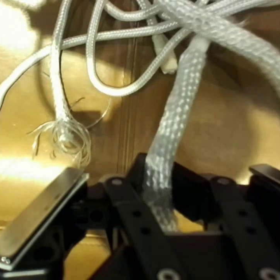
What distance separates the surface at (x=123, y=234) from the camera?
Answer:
Roughly 99 mm
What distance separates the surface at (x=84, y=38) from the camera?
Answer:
Roughly 197 mm
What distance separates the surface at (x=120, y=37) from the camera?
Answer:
Roughly 197 mm
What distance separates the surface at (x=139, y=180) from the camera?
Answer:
Roughly 128 mm
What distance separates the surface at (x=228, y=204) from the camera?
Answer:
Roughly 108 mm
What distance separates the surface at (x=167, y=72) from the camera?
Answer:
Roughly 206 mm
